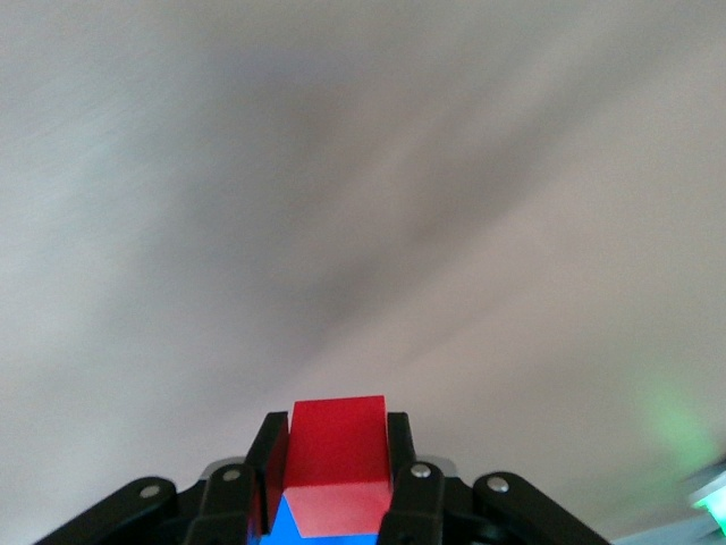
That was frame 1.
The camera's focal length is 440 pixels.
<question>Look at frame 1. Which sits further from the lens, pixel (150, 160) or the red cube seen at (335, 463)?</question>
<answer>pixel (150, 160)</answer>
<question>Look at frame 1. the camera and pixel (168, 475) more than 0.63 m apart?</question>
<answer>no</answer>
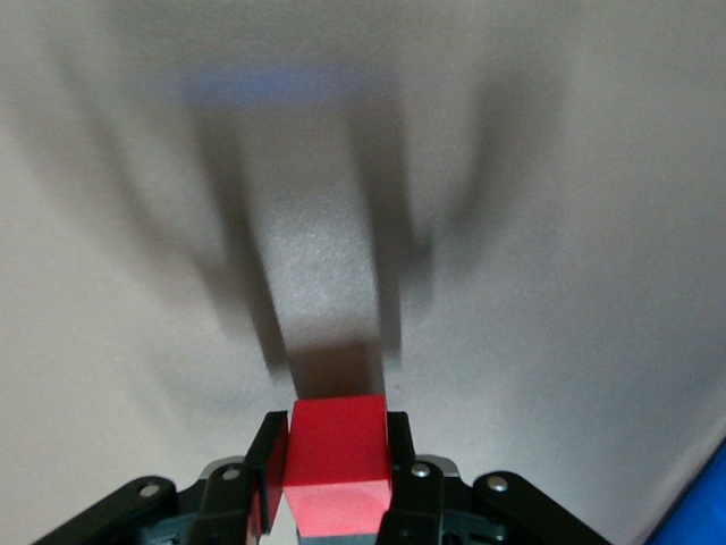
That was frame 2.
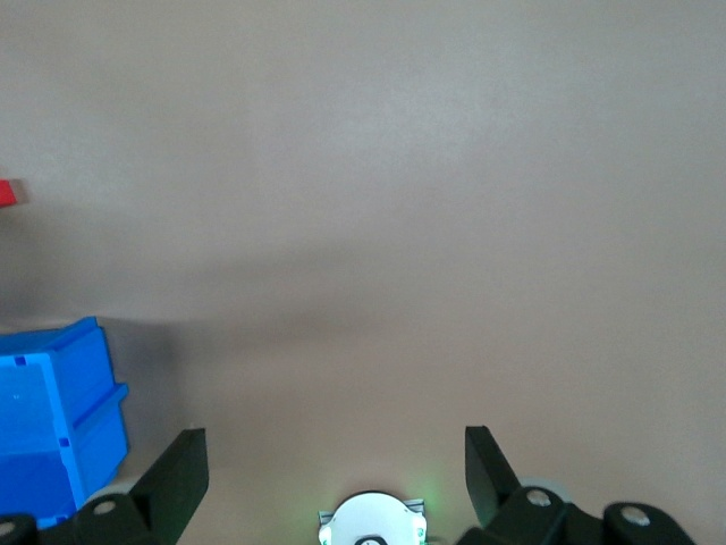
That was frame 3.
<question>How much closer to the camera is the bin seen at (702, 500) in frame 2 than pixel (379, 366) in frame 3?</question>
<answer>0.450 m</answer>
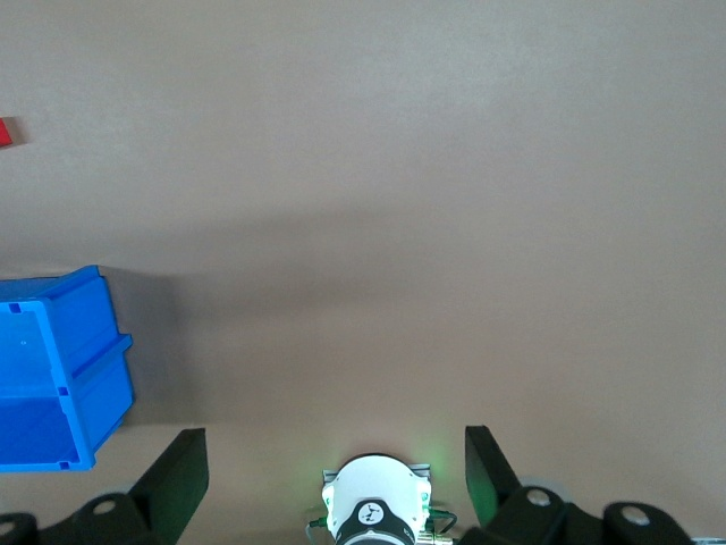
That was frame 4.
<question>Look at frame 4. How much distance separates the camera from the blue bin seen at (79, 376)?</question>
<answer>0.583 m</answer>
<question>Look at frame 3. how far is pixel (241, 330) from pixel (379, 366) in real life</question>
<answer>0.228 m</answer>
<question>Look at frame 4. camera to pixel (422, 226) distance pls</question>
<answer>0.622 m</answer>
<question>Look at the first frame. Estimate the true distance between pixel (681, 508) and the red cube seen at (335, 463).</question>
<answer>0.631 m</answer>
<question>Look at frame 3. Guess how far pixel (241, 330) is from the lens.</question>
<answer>0.694 m</answer>
